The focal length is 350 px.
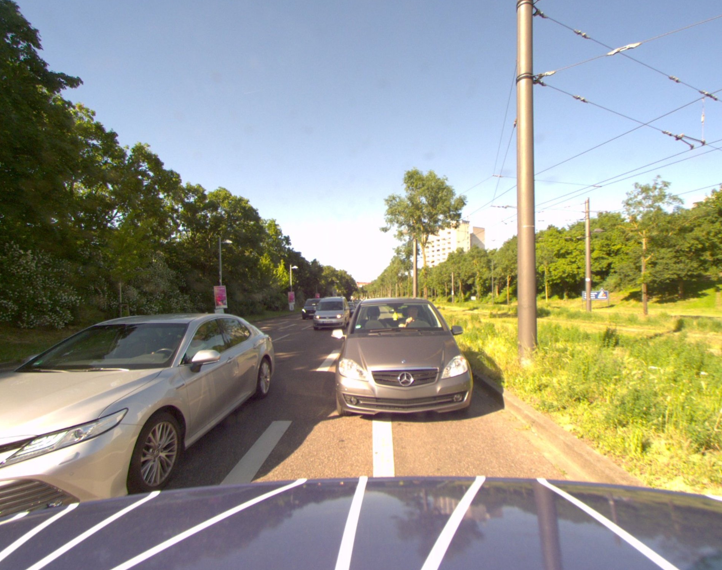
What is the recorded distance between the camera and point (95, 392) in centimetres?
308

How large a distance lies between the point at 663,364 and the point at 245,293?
40.7m

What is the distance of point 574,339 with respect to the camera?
407 inches

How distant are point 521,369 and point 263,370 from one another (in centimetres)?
447

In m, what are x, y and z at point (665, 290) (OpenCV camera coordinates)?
(33.59, 0.60, 38.00)

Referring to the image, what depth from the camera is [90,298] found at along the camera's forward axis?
1947 centimetres

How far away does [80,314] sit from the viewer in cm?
1669

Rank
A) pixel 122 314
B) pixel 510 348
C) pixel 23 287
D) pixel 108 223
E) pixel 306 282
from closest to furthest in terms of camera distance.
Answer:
pixel 510 348 → pixel 23 287 → pixel 122 314 → pixel 108 223 → pixel 306 282

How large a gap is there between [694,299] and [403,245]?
2879 cm

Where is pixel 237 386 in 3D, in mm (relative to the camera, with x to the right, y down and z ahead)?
(-1643, 1353, 4538)

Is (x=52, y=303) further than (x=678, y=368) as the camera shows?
Yes

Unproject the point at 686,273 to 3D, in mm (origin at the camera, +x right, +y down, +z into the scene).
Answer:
(29994, -1033, 31748)

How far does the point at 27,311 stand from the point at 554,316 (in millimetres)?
26818

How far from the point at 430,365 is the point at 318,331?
49.8ft

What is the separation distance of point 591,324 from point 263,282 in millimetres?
33345

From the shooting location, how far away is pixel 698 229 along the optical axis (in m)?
31.7

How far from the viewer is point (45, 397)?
2.89m

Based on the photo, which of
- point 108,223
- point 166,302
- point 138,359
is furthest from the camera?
point 166,302

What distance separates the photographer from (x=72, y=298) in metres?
16.6

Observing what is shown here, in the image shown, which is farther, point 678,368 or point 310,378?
point 310,378

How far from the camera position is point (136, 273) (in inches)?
870

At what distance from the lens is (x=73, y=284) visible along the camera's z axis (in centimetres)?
1739

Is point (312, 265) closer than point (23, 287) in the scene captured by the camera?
No
